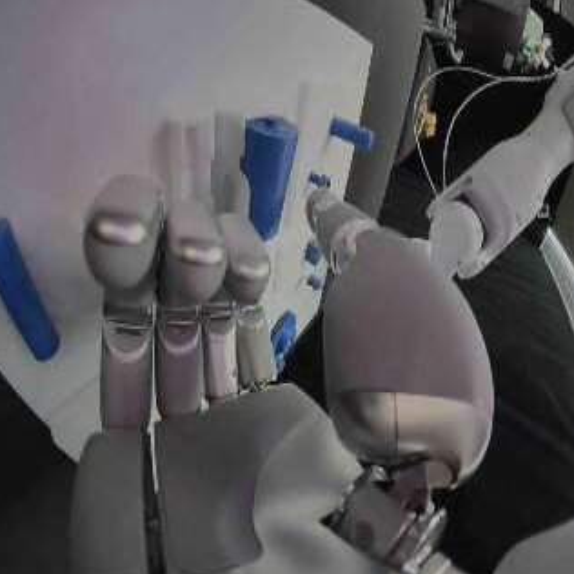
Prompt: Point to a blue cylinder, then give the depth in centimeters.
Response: column 271, row 171, 13 cm

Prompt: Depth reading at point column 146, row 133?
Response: About 9 cm.

